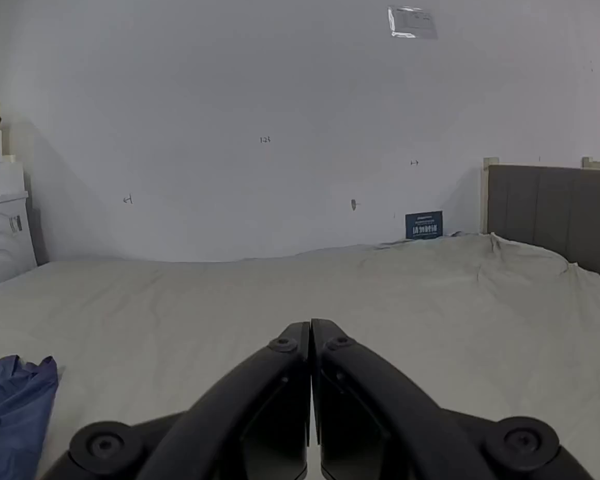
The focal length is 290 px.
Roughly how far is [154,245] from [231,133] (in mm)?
586

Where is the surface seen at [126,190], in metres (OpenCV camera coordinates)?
(-0.761, -0.191, 1.135)

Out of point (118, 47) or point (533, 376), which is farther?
point (118, 47)

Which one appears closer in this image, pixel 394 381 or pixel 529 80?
pixel 394 381

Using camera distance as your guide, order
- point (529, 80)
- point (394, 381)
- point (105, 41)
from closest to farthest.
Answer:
1. point (394, 381)
2. point (105, 41)
3. point (529, 80)

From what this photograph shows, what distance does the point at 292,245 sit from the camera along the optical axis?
1.200m

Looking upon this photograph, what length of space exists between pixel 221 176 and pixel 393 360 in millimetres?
925

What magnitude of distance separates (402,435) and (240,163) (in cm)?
114.4

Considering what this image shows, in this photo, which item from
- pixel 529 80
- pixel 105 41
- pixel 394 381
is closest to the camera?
pixel 394 381

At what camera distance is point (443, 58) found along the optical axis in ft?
3.293

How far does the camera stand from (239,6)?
939 mm

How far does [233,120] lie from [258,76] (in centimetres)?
20.5

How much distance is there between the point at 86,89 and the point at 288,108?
975mm

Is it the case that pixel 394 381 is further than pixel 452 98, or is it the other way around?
pixel 452 98

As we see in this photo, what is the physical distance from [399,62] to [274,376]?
1279mm

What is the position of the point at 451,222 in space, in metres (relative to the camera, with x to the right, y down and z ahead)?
(0.670, -0.061, 1.190)

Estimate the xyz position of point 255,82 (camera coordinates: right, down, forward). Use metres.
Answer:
(-0.184, -0.611, 1.033)

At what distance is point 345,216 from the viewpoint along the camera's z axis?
3.854 feet

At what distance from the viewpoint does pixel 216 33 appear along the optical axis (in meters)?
0.970

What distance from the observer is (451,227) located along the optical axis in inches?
47.05

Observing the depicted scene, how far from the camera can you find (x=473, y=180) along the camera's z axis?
1143 mm

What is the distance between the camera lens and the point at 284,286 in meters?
0.860

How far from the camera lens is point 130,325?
24.81 inches
